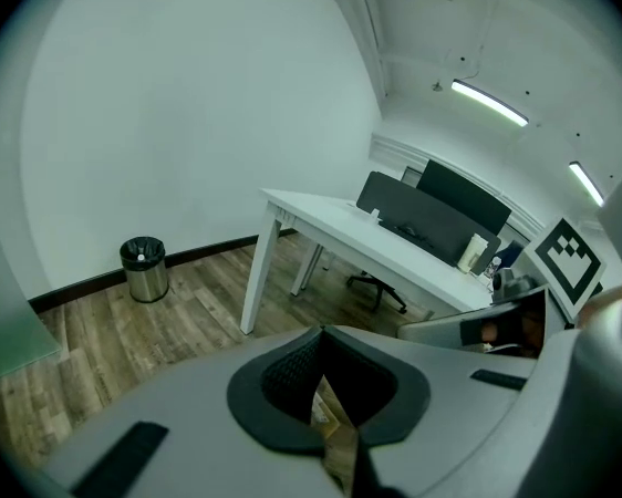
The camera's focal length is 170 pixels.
1. how much farther is pixel column 391, row 169 compared to pixel column 299, row 95
Give it in centimetres.
201.0
2. Compute the depth of pixel column 462, row 146 in camera coordinates. Give it in centimetres.
215.7
3. What's the camera depth reading for pixel column 410, row 110? Give it in centimetres.
247.5
4. Is it the case that pixel column 338, row 234 lies farther from the camera than pixel column 190, row 242?
no
5. Camera-to-pixel column 237, row 287 range? Give it in centimetres.
110.4
6. From pixel column 190, row 242, how far is pixel column 410, row 110? Give it in centimetres.
426.0
